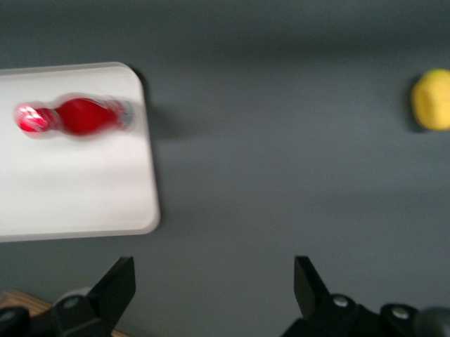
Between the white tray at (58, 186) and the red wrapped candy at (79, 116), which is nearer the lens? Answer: the red wrapped candy
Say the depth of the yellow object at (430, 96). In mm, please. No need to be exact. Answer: 354 mm
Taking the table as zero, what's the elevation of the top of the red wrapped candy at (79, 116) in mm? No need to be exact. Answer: 167 mm
